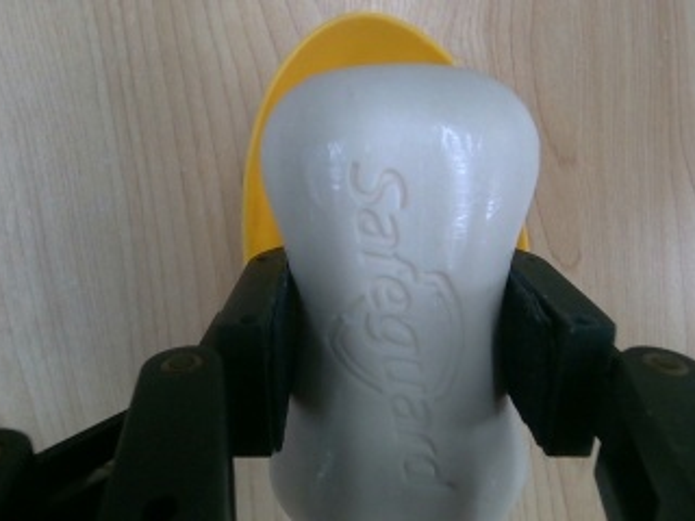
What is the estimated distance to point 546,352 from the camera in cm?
7.2

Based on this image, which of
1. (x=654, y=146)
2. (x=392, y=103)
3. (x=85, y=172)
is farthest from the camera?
(x=654, y=146)

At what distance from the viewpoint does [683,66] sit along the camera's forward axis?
18.7cm

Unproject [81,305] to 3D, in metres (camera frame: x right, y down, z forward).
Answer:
(-0.094, 0.016, 0.168)

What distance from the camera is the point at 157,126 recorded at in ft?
0.54

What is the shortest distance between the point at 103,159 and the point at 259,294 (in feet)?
0.39

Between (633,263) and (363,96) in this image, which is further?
(633,263)

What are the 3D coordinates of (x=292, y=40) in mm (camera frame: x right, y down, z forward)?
(-20, -79, 169)

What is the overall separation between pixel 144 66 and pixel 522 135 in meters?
0.14

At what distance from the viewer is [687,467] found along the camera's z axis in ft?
0.16

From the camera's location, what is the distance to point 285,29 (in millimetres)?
168

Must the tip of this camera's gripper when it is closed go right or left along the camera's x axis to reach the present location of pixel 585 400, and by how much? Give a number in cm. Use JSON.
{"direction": "right", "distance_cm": 2.5}

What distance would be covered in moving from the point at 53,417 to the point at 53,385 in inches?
0.48

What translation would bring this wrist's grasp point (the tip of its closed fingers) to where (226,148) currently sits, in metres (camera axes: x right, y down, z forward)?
(-0.054, -0.046, 0.057)

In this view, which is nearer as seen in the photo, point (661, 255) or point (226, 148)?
point (226, 148)

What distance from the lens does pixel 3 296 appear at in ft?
0.54

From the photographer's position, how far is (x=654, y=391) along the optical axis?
6.1 cm

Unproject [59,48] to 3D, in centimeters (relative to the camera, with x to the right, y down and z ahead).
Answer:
(-9.7, -7.1, 15.9)

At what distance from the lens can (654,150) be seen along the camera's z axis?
190 millimetres

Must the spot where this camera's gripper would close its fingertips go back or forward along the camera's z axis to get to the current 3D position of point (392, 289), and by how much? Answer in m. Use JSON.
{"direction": "back", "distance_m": 0.037}

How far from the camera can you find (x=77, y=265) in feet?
0.55

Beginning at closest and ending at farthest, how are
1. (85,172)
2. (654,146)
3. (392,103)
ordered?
1. (392,103)
2. (85,172)
3. (654,146)

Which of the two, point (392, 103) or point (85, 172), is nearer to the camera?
point (392, 103)

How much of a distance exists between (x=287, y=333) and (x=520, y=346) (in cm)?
4.0

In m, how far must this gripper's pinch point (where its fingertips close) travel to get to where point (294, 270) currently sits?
0.04

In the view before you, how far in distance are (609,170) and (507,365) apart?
141 mm

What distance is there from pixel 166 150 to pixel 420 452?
13.7 centimetres
